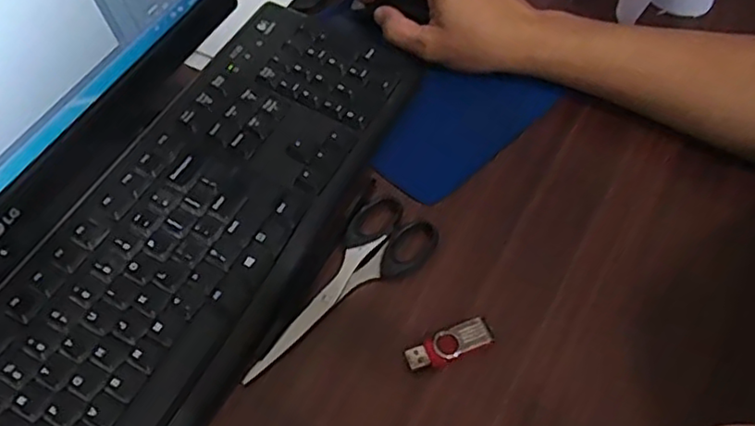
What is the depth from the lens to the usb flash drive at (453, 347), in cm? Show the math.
Edge pixels: (407, 364), (488, 327)
Physical span across the view ≈ 5.3 cm
Span in the image = √((488 − 407)² + (364 − 327)²) = 89 px
Focal length ≈ 650 px
Depth = focal length × physical span / span in the image = 650 × 5.3 / 89 = 38.7 cm
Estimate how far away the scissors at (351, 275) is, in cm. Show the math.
Edge pixels: (241, 380), (434, 249)
Physical span across the view ≈ 15.0 cm
Span in the image = √((434 − 241)² + (380 − 249)²) = 233 px
Depth = focal length × physical span / span in the image = 650 × 15.0 / 233 = 41.8 cm
